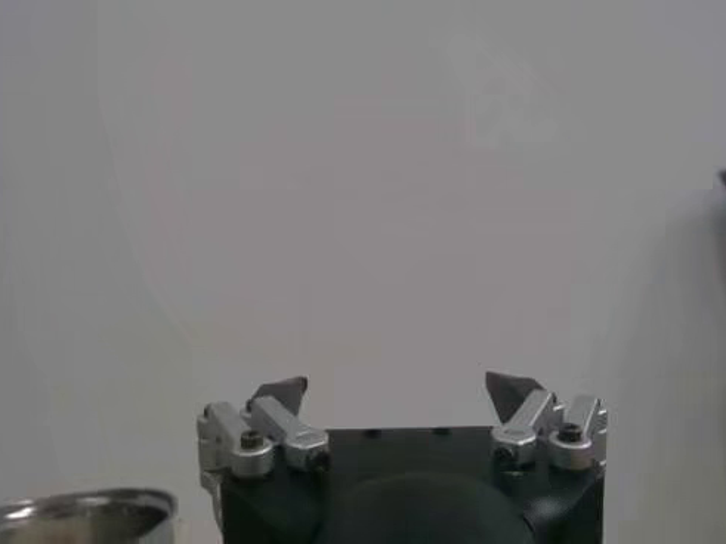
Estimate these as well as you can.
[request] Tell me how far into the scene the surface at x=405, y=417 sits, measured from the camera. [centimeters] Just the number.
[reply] 58.3
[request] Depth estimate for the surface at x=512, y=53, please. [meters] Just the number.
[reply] 0.645
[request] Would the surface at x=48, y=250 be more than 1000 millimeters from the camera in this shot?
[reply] no
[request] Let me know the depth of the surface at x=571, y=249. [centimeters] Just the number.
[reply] 59.9
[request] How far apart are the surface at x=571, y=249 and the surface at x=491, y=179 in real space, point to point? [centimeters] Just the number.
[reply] 13.3
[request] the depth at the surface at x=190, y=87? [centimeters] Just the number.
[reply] 66.0
